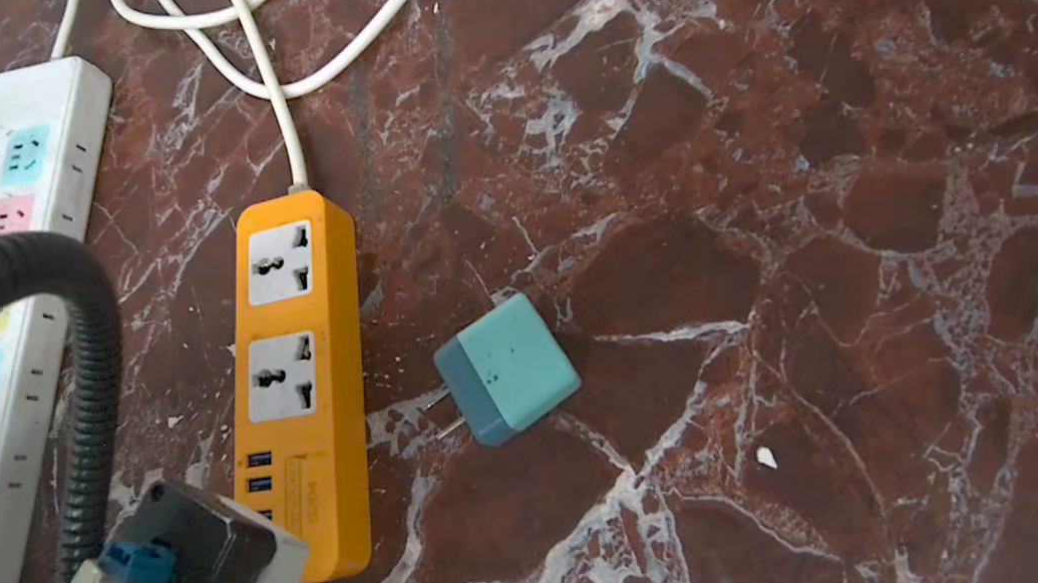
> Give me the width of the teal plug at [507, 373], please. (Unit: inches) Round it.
About 2 inches across.
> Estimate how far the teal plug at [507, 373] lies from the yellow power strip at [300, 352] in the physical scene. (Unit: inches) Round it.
About 4 inches.
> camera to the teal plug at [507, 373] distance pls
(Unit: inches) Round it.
The depth is 11 inches.
